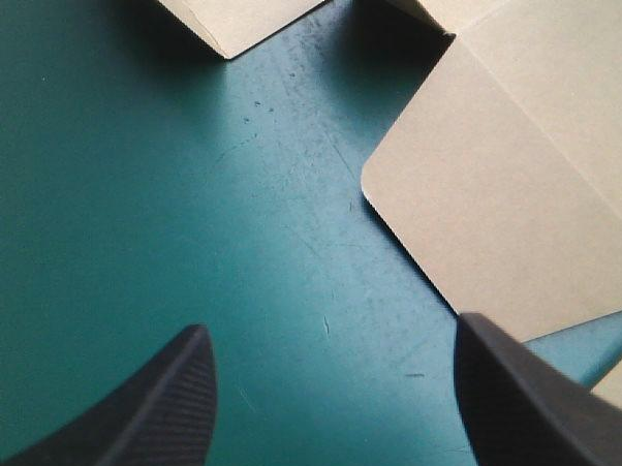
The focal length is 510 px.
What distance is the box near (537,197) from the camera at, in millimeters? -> 285 mm
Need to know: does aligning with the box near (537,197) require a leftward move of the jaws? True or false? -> False
